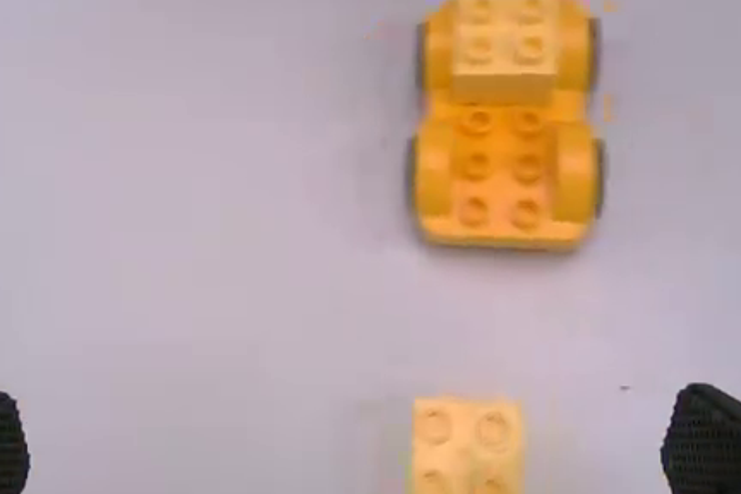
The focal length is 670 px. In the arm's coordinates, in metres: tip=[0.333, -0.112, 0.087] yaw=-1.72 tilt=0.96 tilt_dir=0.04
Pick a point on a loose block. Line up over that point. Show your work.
Loose block: pixel (463, 487)
Where the gripper would land: (447, 475)
Gap right in the image ~ 0.004 m
Gap up in the image ~ -0.004 m
Image right, in the arm's axes = (cos(yaw), sin(yaw)) = (cos(-1.72), sin(-1.72)) = (-0.149, -0.989)
Image up, in the arm's axes = (-sin(yaw), cos(yaw)) = (0.989, -0.149)
Move = gap right * image right + gap up * image up = 0.004 * (-0.149, -0.989) + (-0.004) * (0.989, -0.149) = (-0.005, -0.003) m
Target = tip + move = (0.333, -0.112) + (-0.005, -0.003) = (0.328, -0.115) m
Distance to move = sqrt((-0.005)**2 + (-0.003)**2) = 0.006 m
Lined up before moving (within 0.02 m)? 0.006 < 0.02, so yes
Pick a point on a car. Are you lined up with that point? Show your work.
Car: pixel (506, 132)
Where the gripper would land: (447, 475)
Gap right in the image ~ 0.028 m
Gap up in the image ~ 0.104 m
Image right, in the arm's axes = (cos(yaw), sin(yaw)) = (cos(-1.72), sin(-1.72)) = (-0.149, -0.989)
Image up, in the arm's axes = (-sin(yaw), cos(yaw)) = (0.989, -0.149)
Move = gap right * image right + gap up * image up = 0.028 * (-0.149, -0.989) + 0.104 * (0.989, -0.149) = (0.099, -0.043) m
Target = tip + move = (0.333, -0.112) + (0.099, -0.043) = (0.432, -0.155) m
Distance to move = sqrt(0.099**2 + (-0.043)**2) = 0.108 m
Lined up (within 0.02 m)? 0.108 >= 0.02, so no
